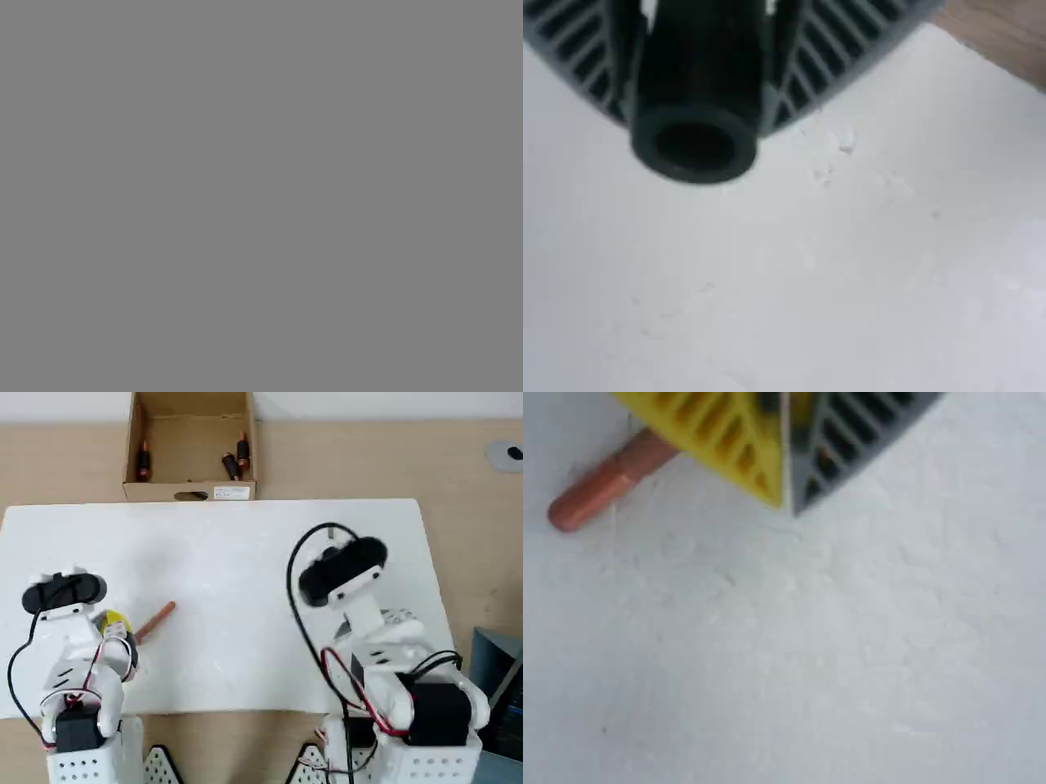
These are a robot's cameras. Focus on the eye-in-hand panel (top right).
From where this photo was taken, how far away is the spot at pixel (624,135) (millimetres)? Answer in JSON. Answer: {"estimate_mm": 270}
